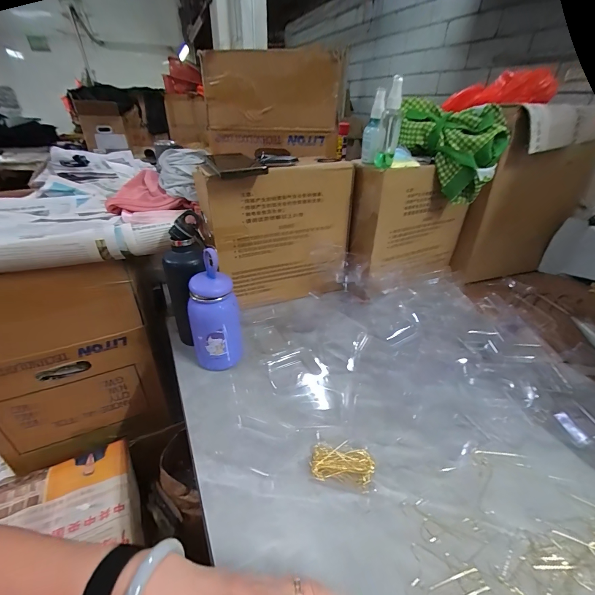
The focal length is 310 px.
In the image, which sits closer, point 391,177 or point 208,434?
point 208,434

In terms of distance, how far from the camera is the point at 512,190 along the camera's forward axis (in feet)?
2.282

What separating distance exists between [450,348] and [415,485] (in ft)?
0.776

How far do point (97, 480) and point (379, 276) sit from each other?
71.0 centimetres

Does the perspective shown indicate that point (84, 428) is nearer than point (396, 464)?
No

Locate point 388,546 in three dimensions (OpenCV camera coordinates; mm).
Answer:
(89, 244, 299)

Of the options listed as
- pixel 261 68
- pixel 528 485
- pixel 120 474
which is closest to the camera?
pixel 528 485

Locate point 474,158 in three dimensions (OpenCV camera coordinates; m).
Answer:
(0.321, -0.254, 0.556)

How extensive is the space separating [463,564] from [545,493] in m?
0.138

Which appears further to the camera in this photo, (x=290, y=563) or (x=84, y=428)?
(x=84, y=428)

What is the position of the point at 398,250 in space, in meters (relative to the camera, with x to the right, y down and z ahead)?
(0.218, -0.101, 0.659)

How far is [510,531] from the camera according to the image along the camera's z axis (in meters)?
0.314

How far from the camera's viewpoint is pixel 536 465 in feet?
1.217

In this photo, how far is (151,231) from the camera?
0.493 meters

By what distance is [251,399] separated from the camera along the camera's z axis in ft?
1.473

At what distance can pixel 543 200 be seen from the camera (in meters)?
0.748

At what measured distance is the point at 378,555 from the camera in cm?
29.2

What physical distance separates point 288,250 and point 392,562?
49.2 cm

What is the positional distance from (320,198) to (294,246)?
0.345ft

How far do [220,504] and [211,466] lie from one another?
0.146ft

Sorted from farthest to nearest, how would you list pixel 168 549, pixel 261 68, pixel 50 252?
pixel 261 68 → pixel 50 252 → pixel 168 549

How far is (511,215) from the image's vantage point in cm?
73.4

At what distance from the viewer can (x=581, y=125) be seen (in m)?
0.643
